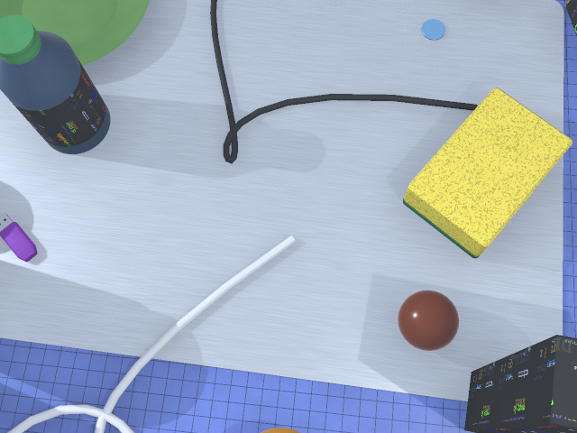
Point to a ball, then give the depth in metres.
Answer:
(428, 320), 0.453 metres

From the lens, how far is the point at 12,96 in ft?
1.520

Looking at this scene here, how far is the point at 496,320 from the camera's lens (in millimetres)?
493

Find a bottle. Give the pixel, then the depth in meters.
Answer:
[50, 87], 0.461 meters

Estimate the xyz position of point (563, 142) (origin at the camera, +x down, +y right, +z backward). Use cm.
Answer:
(-5.5, 20.7, -49.9)

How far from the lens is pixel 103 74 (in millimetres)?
571

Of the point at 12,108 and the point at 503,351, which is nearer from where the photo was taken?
the point at 503,351

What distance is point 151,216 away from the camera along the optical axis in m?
0.528

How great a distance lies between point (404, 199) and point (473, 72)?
134mm

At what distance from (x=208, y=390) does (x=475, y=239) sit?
22.3cm

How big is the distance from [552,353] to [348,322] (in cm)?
19.8

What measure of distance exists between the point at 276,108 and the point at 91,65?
0.549 ft

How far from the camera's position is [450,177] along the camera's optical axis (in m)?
0.493

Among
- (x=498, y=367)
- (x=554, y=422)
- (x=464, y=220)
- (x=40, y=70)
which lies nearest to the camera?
(x=554, y=422)

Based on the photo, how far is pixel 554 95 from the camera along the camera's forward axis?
55.1 cm

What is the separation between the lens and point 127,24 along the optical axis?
0.568 metres

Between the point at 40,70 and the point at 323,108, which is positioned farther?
the point at 323,108

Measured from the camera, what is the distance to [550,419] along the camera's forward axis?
0.302 meters

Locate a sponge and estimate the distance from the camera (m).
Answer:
(485, 171), 0.493 m

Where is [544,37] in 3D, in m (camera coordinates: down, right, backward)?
(-0.154, 0.219, -0.569)
